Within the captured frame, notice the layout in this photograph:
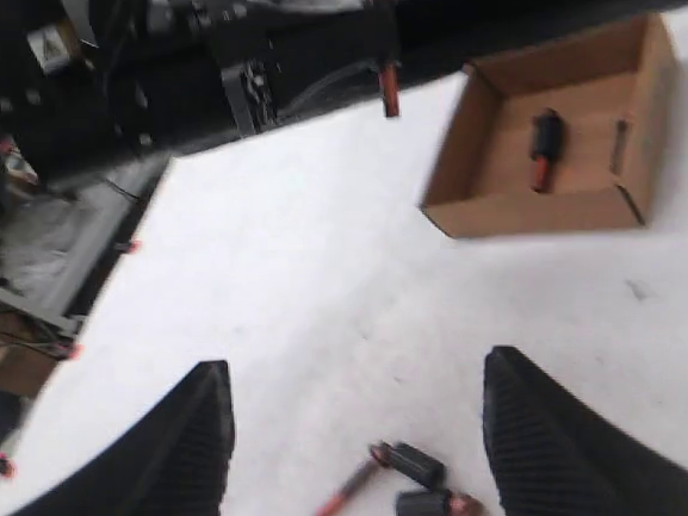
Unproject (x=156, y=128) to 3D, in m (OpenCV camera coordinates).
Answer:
(-0.088, -0.061, 0.273)

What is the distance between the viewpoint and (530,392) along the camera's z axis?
3.92 inches

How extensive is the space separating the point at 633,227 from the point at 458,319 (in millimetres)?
161

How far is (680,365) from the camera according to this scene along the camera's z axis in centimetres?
36.8

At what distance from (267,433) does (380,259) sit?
21.7cm

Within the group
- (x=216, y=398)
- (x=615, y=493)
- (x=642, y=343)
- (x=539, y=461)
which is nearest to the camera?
(x=615, y=493)

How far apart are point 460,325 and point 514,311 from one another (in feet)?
0.168

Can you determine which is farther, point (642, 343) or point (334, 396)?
point (334, 396)

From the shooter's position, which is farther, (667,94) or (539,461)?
(667,94)

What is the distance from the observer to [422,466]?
44.0 cm

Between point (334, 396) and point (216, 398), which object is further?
point (334, 396)

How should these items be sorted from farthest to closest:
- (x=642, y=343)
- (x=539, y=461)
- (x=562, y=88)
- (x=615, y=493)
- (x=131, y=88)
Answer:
(x=562, y=88) → (x=642, y=343) → (x=131, y=88) → (x=539, y=461) → (x=615, y=493)

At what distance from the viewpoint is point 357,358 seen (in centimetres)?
58.0

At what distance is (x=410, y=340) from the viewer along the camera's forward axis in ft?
1.784

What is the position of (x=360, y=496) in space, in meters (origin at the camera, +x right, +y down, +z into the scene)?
(0.013, 0.189, 0.480)

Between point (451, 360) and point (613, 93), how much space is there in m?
0.291

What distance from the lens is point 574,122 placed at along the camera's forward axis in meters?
0.549

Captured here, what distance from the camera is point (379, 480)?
47.5 centimetres

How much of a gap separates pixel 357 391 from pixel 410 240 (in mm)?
175

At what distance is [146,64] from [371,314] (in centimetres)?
39.2

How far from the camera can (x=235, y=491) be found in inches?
23.17

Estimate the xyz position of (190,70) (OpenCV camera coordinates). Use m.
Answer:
(-0.071, -0.087, 0.268)

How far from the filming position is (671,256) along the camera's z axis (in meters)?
0.414
